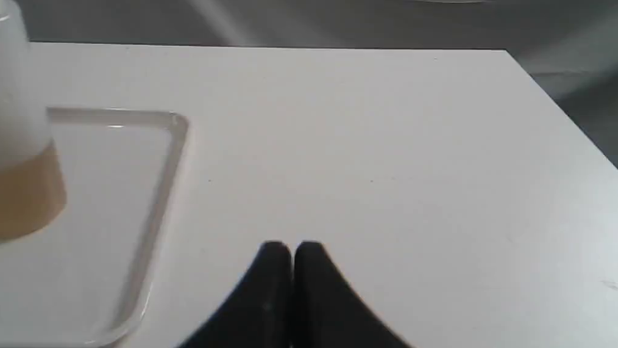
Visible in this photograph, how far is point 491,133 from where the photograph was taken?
56.2cm

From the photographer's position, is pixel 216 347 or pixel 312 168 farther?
pixel 312 168

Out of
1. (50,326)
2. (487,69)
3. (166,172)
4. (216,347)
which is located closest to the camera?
(216,347)

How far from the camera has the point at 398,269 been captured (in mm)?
383

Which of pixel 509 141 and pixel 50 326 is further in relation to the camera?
pixel 509 141

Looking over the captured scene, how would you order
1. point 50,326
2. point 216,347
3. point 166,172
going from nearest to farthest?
point 216,347 → point 50,326 → point 166,172

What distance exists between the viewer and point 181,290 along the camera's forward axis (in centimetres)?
34.4

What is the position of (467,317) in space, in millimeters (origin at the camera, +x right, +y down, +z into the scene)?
(100, 91, 354)

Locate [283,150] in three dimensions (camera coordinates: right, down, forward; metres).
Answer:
(-0.023, -0.021, 0.493)

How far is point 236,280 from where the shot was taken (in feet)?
1.17

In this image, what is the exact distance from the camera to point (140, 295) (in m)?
0.33

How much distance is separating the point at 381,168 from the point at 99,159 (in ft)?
0.79

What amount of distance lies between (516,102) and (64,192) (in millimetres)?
485

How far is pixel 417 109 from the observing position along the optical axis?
58.8 centimetres

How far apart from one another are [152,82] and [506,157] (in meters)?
0.36

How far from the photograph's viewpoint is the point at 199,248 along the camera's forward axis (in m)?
0.38

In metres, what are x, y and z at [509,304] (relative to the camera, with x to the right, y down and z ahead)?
(0.131, 0.086, 0.368)

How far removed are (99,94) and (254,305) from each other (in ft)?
1.66

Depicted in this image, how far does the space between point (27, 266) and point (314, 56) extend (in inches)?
17.02

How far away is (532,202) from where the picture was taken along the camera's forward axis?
1.536ft

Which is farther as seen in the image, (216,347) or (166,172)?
(166,172)

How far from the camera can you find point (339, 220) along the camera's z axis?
41.9cm

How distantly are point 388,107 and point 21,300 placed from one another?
39.6 centimetres
